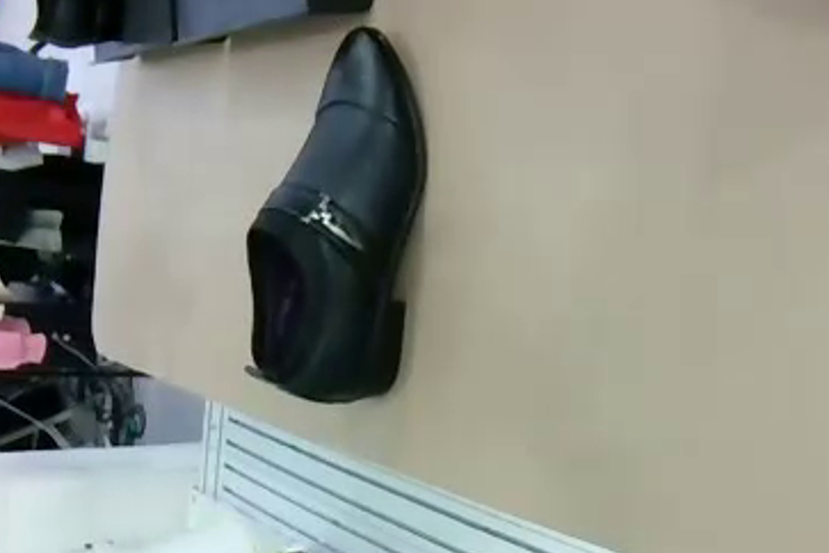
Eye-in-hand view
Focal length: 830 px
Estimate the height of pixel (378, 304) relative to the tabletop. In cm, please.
3.4 cm
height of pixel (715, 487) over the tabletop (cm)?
0.0 cm
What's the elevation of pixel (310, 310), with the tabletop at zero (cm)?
7.7 cm
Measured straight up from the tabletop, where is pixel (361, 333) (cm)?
4.6 cm
